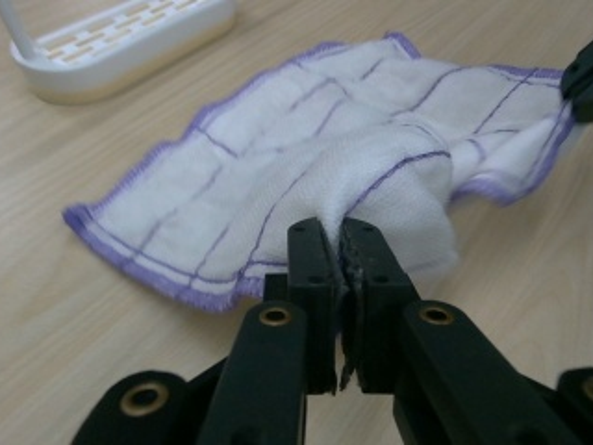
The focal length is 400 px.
**Question:** Report the depth value at the point at [225, 269].
a) 93 millimetres
b) 179 millimetres
**Answer:** b) 179 millimetres

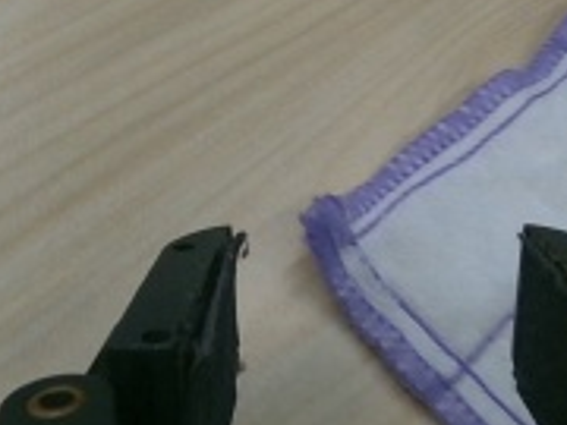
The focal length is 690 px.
**Question:** Report the depth value at the point at [303, 67].
a) 117 millimetres
b) 173 millimetres
c) 79 millimetres
**Answer:** b) 173 millimetres

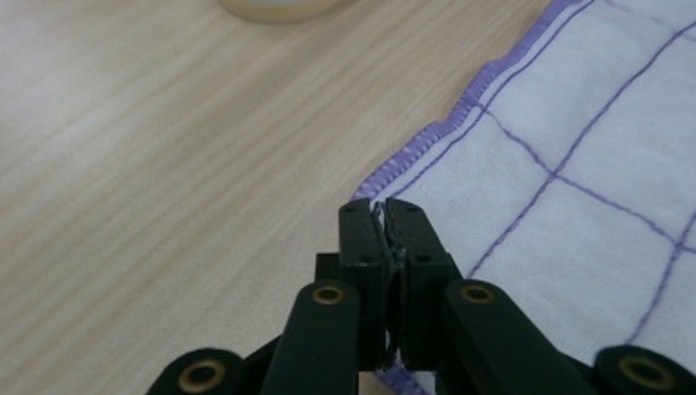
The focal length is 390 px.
**Question:** Report the depth value at the point at [341, 35].
a) 316 millimetres
b) 93 millimetres
c) 584 millimetres
d) 171 millimetres
**Answer:** d) 171 millimetres

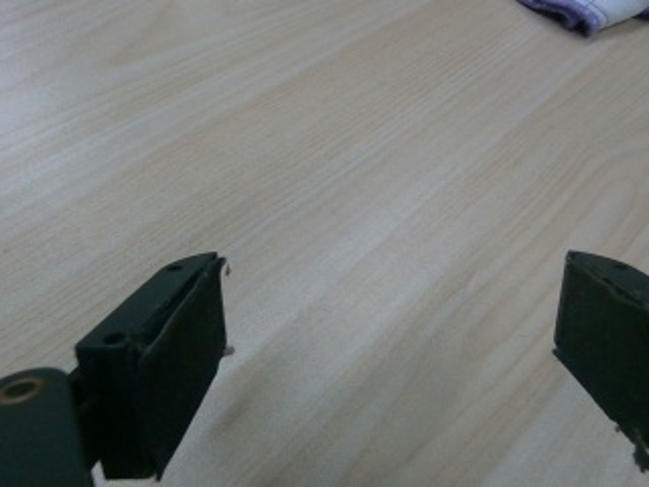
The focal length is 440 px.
**Question:** Report the depth value at the point at [317, 151].
a) 28 millimetres
b) 92 millimetres
c) 51 millimetres
d) 165 millimetres
**Answer:** d) 165 millimetres

